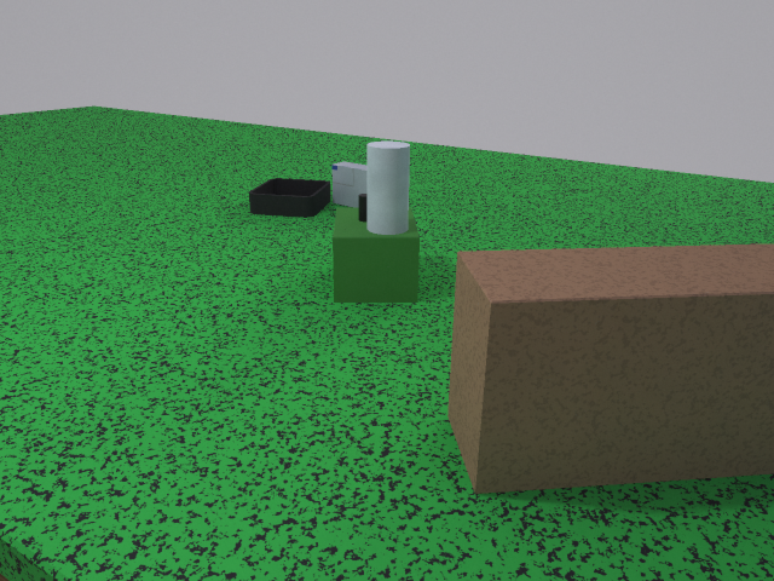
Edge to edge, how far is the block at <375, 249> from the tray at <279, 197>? 159 mm
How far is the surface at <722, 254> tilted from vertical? 90°
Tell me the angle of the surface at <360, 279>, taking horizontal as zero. 90°
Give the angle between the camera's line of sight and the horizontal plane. 22°
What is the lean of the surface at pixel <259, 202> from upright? 0°
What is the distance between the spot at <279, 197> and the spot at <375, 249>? 267 mm
